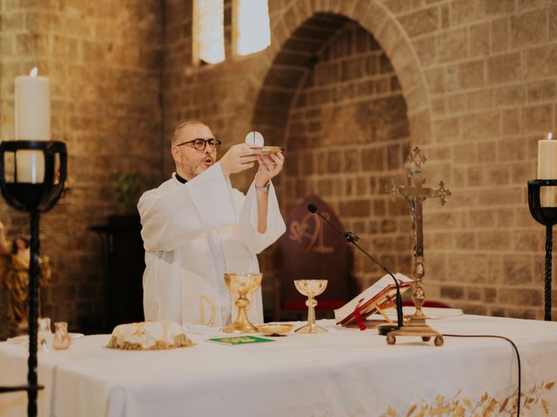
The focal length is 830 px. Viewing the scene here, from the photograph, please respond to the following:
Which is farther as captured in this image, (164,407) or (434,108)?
(434,108)

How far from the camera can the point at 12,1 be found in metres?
9.14

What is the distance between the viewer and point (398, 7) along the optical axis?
698cm

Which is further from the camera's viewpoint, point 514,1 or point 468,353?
point 514,1

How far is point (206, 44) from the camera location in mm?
9500

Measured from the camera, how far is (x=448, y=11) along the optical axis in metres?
6.50

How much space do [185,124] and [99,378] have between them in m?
2.20

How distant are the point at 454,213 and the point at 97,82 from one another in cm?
489

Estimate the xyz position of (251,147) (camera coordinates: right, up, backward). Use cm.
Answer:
(-11, 24, -332)

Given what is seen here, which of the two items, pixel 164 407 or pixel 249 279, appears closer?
pixel 164 407

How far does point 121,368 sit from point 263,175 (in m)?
1.57

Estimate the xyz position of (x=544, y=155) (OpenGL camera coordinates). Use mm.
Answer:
(1093, 220, -3426)

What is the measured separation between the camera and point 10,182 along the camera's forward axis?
7.05 ft

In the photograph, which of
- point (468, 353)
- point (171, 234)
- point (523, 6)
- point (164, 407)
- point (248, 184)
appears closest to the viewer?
point (164, 407)

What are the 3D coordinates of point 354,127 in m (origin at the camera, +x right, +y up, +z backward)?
(0.76, 0.81, -8.34)

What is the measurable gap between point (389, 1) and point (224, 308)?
403 centimetres

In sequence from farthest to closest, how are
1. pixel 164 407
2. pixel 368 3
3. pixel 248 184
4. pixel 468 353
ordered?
pixel 248 184 → pixel 368 3 → pixel 468 353 → pixel 164 407

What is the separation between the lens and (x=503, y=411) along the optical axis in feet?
9.02

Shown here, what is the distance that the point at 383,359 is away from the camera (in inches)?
97.7

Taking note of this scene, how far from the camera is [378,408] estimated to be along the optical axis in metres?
2.46

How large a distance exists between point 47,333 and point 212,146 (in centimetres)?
165

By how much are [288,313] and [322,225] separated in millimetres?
1153

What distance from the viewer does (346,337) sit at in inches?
114
